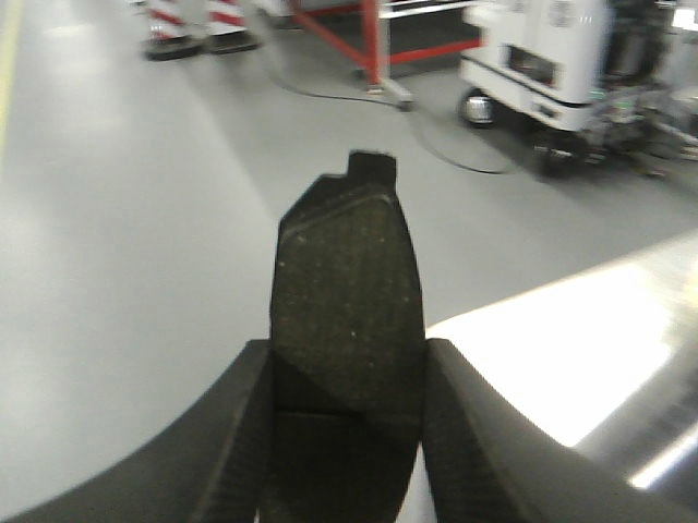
the point at (x=291, y=88) camera depth	10 ft.
the point at (x=428, y=117) or the point at (x=144, y=182) in front	The point at (x=144, y=182).
the point at (x=447, y=104) range from camera	9 ft.
the point at (x=586, y=196) camera range	7 ft.
the point at (x=604, y=295)-the point at (x=458, y=262) closer to camera	The point at (x=604, y=295).
